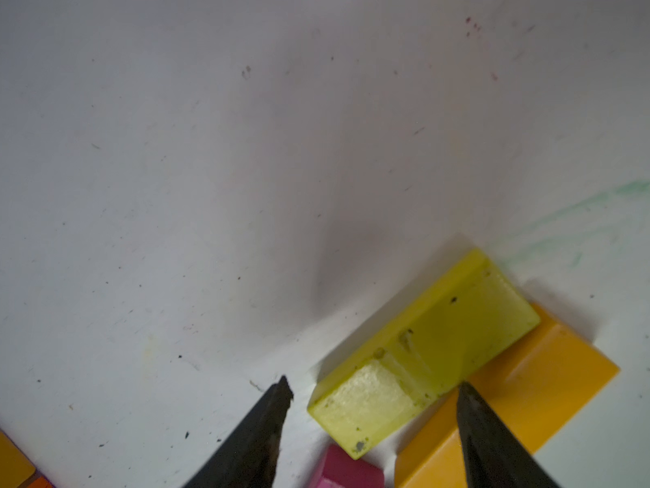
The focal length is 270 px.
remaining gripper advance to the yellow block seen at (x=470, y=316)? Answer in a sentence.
The approach-axis offset between the TCP and the yellow block seen at (x=470, y=316) is 1.2 cm.
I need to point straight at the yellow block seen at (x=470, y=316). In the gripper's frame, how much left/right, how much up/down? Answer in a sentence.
The in-plane displacement from the gripper axis to the yellow block seen at (x=470, y=316) amounts to 3.6 cm to the right and 2.4 cm up.
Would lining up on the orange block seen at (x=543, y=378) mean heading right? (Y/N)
Y
